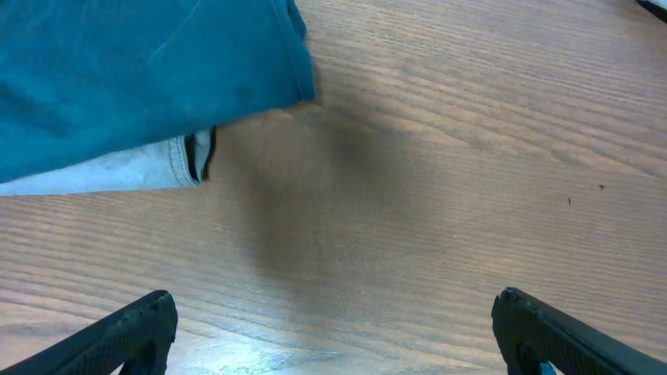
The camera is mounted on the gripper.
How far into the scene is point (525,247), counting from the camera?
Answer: I'd say 11.2 inches.
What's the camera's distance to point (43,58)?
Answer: Approximately 8.6 inches.
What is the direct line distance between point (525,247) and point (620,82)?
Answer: Close to 8.6 inches.
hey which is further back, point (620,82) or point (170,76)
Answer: point (620,82)
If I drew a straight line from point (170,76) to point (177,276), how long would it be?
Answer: Just about 5.6 inches.
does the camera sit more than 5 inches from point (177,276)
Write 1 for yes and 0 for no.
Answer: 1
